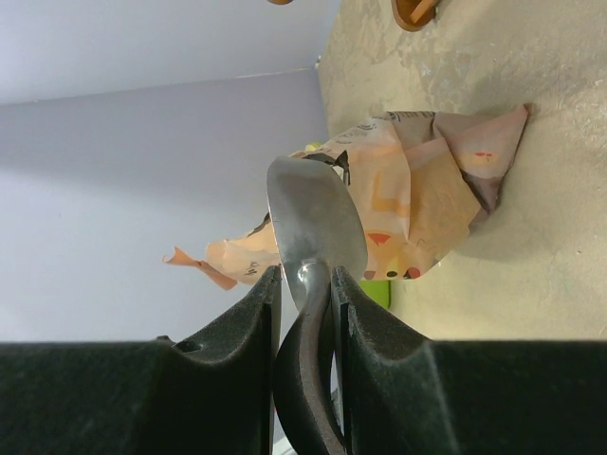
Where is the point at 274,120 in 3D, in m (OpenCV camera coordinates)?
(-0.093, -0.296, 0.986)

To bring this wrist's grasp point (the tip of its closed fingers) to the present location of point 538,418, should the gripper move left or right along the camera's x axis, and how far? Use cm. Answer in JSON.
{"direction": "right", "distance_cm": 2.0}

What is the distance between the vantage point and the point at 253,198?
978mm

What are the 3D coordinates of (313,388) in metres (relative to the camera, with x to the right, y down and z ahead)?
(0.001, 0.040, 0.097)

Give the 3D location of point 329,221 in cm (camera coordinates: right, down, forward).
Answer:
(0.9, -0.5, 17.1)

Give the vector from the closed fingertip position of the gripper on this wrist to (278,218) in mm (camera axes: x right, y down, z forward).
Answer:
(-13, -22, 16)

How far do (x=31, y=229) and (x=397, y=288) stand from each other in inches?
34.81

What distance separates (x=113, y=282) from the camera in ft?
3.05

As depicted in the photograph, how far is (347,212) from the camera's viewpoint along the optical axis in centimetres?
17.8

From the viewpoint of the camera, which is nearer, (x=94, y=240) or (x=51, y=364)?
(x=51, y=364)

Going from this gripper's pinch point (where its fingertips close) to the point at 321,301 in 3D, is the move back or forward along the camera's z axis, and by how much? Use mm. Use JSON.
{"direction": "back", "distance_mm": 22}

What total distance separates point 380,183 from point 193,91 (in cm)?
82.0

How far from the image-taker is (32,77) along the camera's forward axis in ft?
2.66

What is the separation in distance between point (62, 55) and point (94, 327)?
62.4cm

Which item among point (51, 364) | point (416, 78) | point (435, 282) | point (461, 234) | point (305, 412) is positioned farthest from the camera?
point (435, 282)

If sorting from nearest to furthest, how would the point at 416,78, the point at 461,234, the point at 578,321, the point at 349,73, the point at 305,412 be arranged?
the point at 305,412 → the point at 578,321 → the point at 461,234 → the point at 416,78 → the point at 349,73

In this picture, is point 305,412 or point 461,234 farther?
point 461,234

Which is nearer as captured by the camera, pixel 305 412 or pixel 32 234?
pixel 305 412

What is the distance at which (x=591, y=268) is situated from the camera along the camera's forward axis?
0.839 feet

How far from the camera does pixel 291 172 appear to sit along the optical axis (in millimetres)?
181

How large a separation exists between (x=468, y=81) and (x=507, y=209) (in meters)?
0.13

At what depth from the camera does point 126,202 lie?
0.94m

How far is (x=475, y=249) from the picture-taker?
1.292ft

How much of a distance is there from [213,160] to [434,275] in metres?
0.67

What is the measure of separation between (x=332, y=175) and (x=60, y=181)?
0.97m

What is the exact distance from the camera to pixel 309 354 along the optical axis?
0.10 metres

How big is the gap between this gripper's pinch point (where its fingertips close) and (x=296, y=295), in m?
0.01
